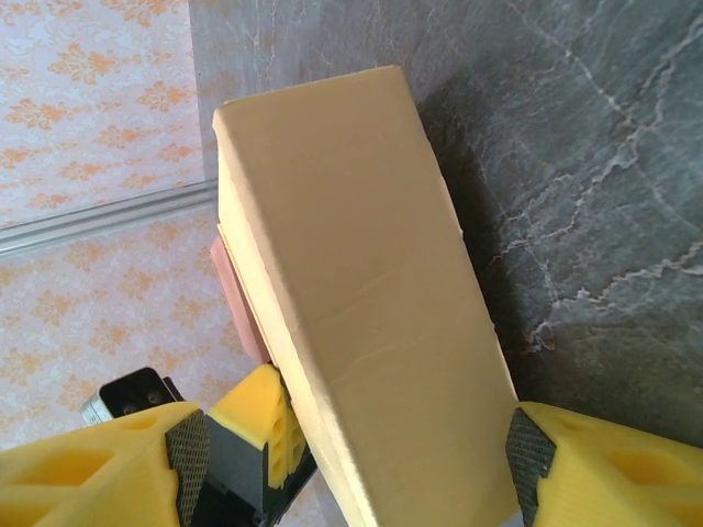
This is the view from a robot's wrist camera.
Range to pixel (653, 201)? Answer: 0.065 m or so.
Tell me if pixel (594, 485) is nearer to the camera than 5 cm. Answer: No
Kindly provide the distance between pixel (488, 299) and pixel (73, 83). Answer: ~0.474 m
